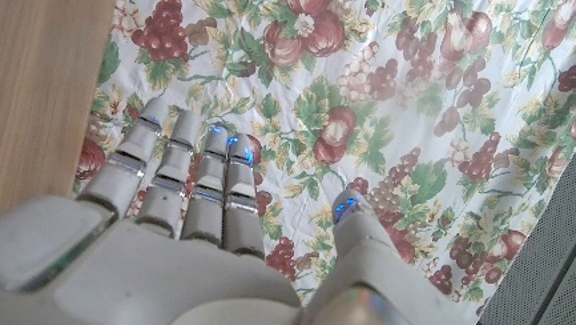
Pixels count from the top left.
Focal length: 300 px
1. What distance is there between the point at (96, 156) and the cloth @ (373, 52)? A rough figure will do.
18 inches
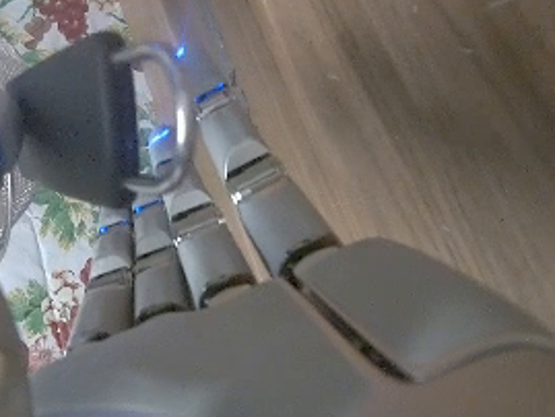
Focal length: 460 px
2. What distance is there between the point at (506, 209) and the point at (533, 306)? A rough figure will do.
1 inch
